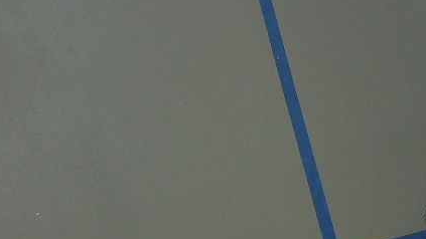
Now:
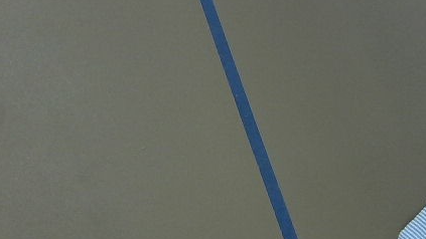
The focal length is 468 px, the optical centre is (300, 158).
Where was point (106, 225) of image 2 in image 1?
[139, 175]
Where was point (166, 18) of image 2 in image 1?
out of view
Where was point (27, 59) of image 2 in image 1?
[70, 3]
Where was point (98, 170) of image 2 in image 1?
[134, 120]
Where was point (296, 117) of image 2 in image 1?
[336, 86]
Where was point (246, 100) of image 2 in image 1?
[286, 64]
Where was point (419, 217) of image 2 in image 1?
out of view
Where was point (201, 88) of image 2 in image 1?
[243, 48]
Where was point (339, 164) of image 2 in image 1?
[375, 136]
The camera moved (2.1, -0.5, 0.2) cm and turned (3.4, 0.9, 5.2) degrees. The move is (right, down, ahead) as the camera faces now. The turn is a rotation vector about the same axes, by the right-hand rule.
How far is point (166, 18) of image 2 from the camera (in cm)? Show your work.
Same point in image 1: out of view, so can't triangulate
Estimated depth ≈ 39.6 cm
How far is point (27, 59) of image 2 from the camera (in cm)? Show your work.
Same point in image 1: (70, 3)
Lens distortion: small
Corrected for the turn = (70, 3) rotated by (-3.4, -0.9, -5.2) degrees = (53, 54)
Parallax in x = 53 - 27 = 26 px
Pixels from centre = 53 - 300 = -247 px
Depth = (focal length * move right - pixels from centre * move ahead) / parallax = (468 * 2.1 - (-247) * 0.2) / 26 = (982.8 - (-49.4)) / 26 = 1032.2 / 26 = 39.7 cm
